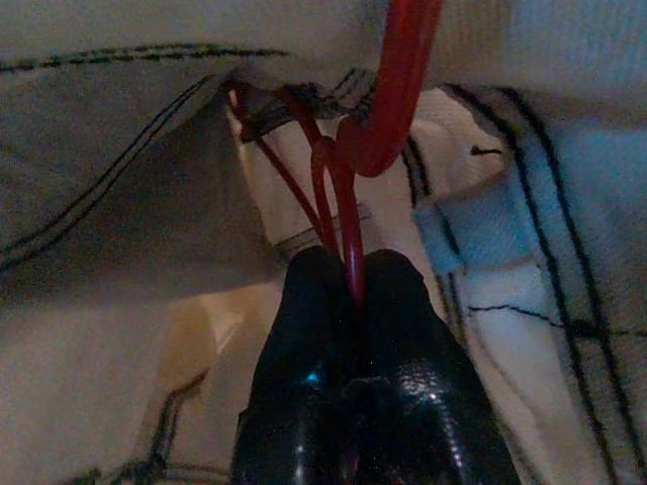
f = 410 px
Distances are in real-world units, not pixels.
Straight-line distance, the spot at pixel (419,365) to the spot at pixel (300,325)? 0.019 m
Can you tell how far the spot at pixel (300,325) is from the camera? 0.066 m
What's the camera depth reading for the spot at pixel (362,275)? 0.078 m
